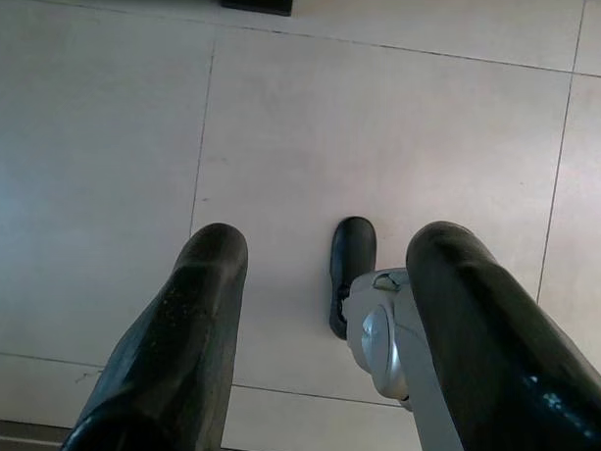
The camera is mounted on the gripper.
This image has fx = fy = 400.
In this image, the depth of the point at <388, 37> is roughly 24.3 inches.
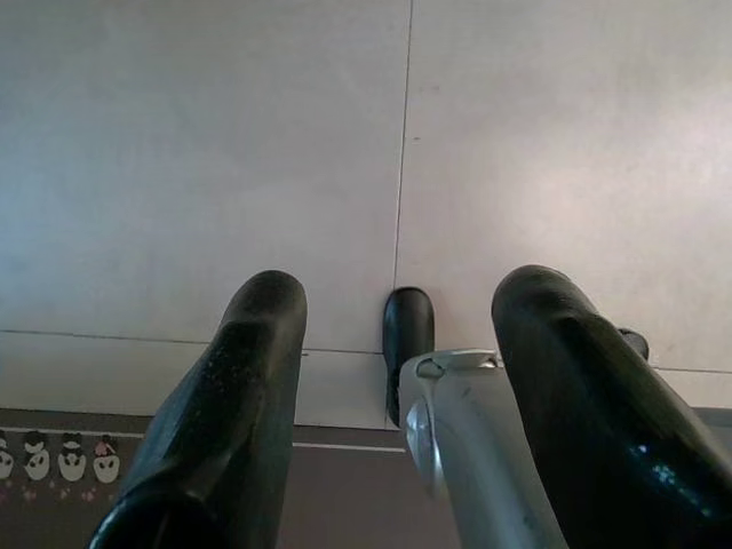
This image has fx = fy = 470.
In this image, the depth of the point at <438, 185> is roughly 24.3 inches.
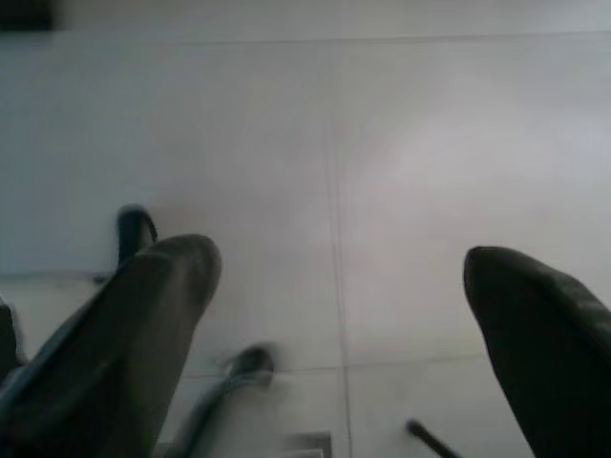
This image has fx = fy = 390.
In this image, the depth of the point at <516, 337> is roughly 3.1 inches.
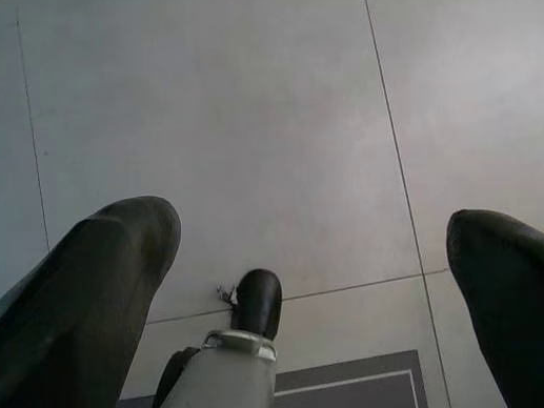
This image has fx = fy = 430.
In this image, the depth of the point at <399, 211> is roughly 25.2 inches.
